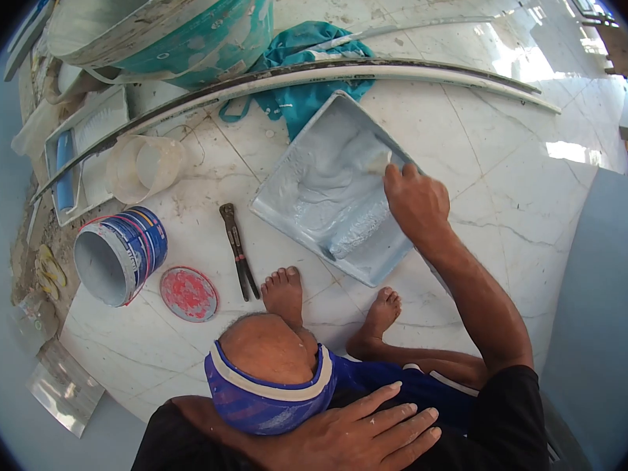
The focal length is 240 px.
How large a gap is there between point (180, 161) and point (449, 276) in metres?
0.516

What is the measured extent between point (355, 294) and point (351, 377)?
221 millimetres

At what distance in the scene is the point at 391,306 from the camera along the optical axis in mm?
613

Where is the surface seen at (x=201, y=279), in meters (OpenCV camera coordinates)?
(-0.285, 0.108, 0.560)

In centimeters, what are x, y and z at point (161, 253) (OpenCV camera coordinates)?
(-36.9, 4.0, 50.2)

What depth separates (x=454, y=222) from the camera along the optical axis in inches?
22.31

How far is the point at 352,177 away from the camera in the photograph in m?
0.496

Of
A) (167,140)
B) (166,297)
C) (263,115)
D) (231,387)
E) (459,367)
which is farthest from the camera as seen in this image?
(166,297)

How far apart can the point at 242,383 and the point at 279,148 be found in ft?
1.453

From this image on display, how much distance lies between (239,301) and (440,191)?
52.9 centimetres

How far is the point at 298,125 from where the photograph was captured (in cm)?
45.4

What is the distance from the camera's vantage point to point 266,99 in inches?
17.53

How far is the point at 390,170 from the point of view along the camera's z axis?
0.341 metres

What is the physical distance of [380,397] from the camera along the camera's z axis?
0.591 feet

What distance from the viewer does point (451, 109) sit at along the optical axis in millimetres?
474

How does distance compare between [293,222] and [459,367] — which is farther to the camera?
[293,222]

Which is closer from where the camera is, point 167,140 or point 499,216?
point 167,140

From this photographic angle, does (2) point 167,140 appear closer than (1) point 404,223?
No

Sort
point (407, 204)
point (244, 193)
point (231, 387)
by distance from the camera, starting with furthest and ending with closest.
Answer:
point (244, 193) → point (407, 204) → point (231, 387)

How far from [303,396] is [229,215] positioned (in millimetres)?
422

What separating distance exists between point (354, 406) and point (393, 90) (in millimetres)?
573

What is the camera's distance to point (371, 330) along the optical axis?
584 millimetres

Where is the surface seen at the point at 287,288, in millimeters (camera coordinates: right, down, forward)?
(-63, 127, 566)
